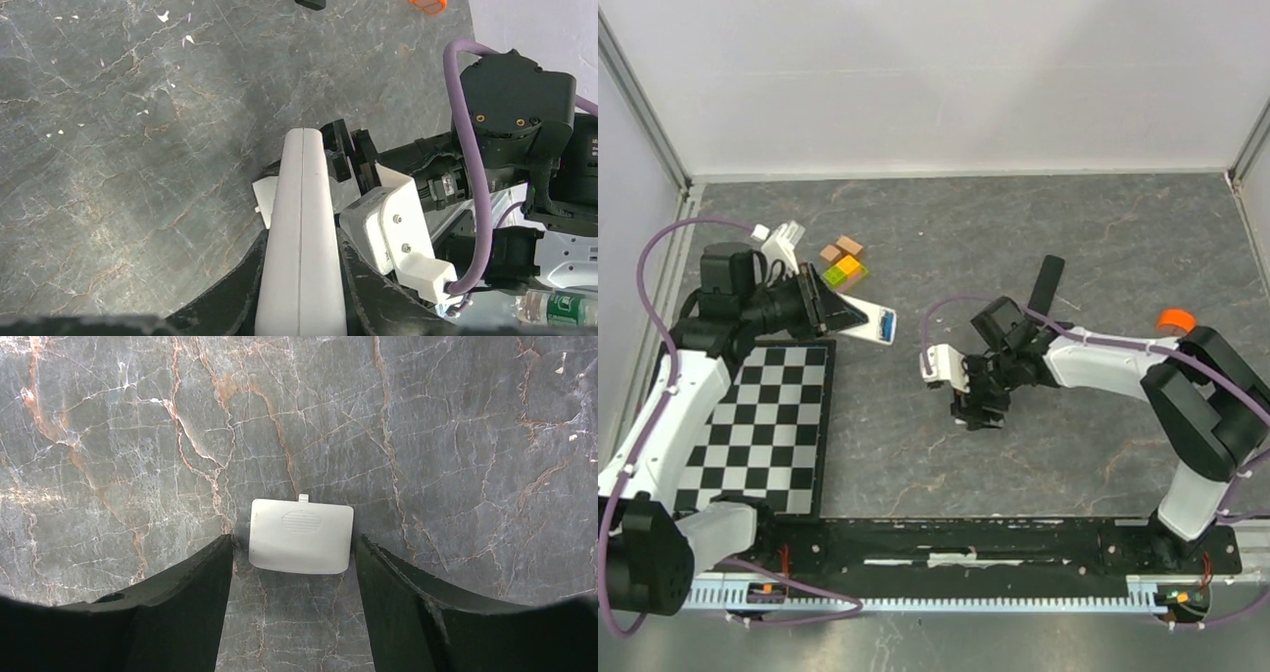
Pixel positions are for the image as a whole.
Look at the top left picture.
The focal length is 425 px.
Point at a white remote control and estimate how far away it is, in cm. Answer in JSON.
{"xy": [301, 201], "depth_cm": 11.2}
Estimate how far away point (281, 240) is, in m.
0.097
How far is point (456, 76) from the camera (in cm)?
25.9
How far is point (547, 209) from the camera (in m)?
0.295
